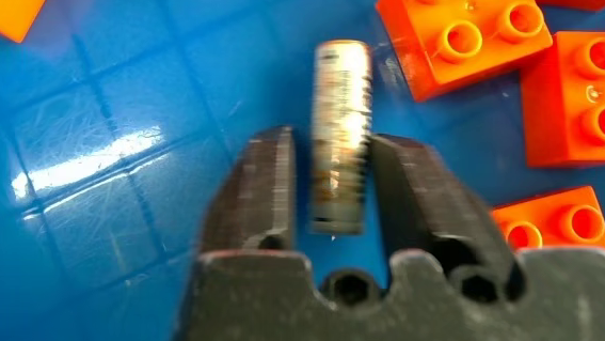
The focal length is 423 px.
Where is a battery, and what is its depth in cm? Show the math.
Location: (340, 136)
Endpoints: (335, 234), (345, 39)
Span in the image = sqrt((345 - 335)^2 + (234 - 39)^2) = 195 px
Physical span ≈ 4.7 cm
Distance = focal length * physical span / span in the image = 423 * 4.7 / 195 = 10.2 cm
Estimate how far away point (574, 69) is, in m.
0.102
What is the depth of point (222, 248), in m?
0.065
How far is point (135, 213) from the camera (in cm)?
10.9
